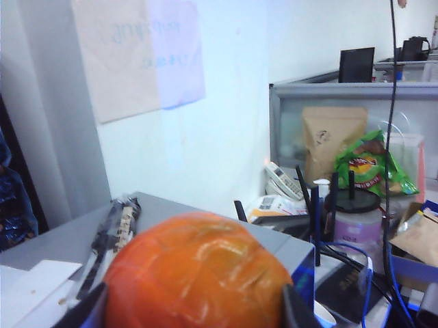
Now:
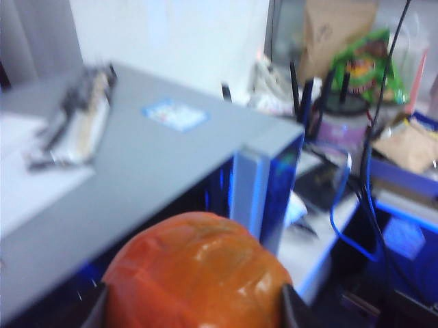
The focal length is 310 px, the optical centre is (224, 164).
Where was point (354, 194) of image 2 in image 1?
[383, 296]
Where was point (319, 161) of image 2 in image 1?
[340, 261]
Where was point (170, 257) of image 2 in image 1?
moved
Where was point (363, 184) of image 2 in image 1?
[390, 284]
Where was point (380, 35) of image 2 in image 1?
[375, 135]
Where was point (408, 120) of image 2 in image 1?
[422, 211]
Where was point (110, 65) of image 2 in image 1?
[135, 197]
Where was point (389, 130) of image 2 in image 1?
[404, 222]
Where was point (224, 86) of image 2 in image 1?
[236, 202]
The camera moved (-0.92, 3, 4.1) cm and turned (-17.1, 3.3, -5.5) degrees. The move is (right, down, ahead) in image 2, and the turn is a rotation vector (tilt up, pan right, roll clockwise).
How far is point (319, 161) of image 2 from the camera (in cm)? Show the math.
Match in image 1: (340, 261)
Lens distortion: small
Corrected for the turn = (340, 261) rotated by (17.1, -3.3, 5.5) degrees = (310, 174)
Disparity in y = 174 - 161 = 13 px
Pixels from centre = 174 - 164 = 10 px
Depth = (focal length × move down - pixels from centre × move ahead) / disparity = (310 × 3 - 10 × 4.1) / 13 = (930 - 41) / 13 = 889 / 13 = 68.4 cm
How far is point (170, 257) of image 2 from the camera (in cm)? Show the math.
Match in image 1: it moved, so can't triangulate
Depth by eye ≈ 10.0 cm
